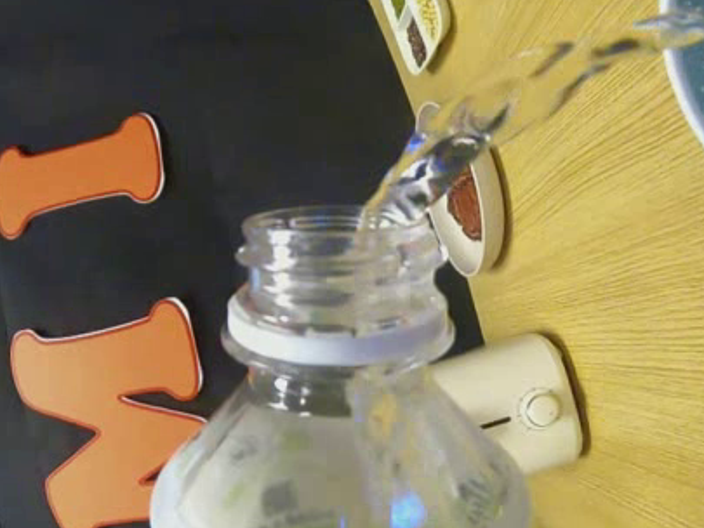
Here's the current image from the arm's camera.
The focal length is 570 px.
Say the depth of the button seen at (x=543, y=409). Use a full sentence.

The distance between the lens and the button seen at (x=543, y=409) is 37 cm.

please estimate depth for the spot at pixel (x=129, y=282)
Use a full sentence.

From the lens, the spot at pixel (x=129, y=282) is about 73 cm away.

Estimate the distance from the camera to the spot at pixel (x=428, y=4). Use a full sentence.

The estimated depth of the spot at pixel (x=428, y=4) from the camera is 49 cm.

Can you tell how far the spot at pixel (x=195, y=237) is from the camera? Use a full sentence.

The camera sees the spot at pixel (x=195, y=237) at a depth of 74 cm.

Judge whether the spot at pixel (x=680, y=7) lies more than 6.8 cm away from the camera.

yes

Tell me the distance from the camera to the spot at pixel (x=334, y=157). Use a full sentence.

Relative to the camera, the spot at pixel (x=334, y=157) sits at a depth of 76 cm.

